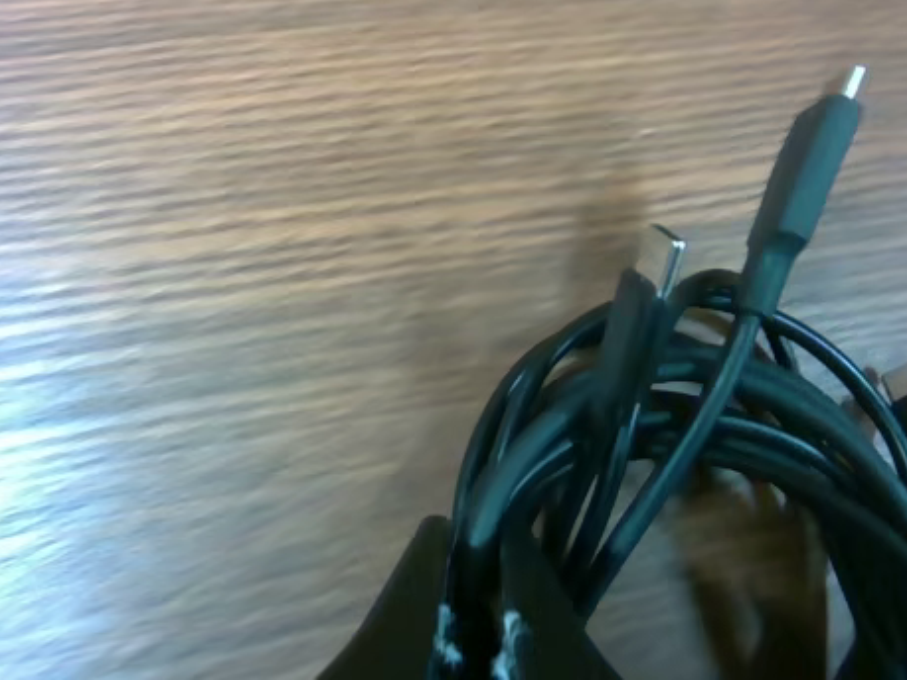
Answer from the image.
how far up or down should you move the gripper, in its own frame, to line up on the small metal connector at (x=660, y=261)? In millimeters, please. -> Up 31mm
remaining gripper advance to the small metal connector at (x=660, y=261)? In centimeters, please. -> 4.0cm
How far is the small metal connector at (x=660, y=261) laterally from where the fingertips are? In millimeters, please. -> Right 34mm
